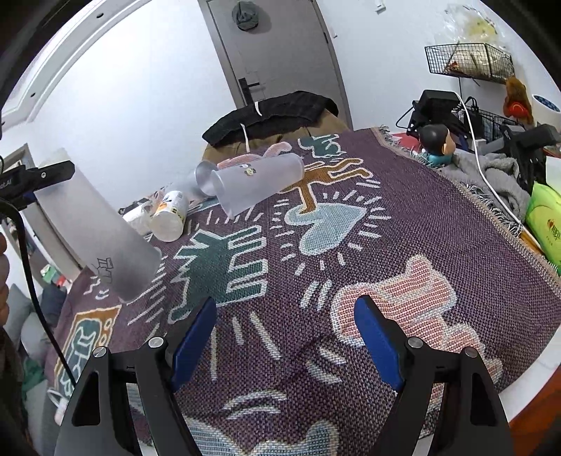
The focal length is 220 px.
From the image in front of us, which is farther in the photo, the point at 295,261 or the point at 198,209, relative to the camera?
the point at 198,209

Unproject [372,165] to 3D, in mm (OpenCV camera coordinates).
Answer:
(168, -144, 369)

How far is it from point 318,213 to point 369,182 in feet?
0.370

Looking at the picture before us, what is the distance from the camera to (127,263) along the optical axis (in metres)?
0.186

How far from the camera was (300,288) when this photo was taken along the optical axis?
205 mm

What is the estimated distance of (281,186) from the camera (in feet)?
1.190

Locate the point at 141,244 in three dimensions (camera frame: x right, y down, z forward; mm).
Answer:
(-156, 3, 200)

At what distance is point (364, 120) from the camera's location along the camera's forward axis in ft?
4.411

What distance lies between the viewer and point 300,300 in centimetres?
19.4

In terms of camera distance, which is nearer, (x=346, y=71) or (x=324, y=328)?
(x=324, y=328)

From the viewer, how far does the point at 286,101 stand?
25.00 inches

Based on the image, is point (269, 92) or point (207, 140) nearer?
point (207, 140)

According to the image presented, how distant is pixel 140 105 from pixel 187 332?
204.2 centimetres

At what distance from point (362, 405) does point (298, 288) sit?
0.406 feet

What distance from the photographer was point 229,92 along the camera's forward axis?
1.364 m

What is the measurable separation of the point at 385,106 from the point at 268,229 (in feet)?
3.940

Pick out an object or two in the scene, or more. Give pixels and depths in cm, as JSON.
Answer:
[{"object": "cloth", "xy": [438, 224], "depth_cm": 20.7}]

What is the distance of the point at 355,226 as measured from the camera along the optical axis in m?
0.251
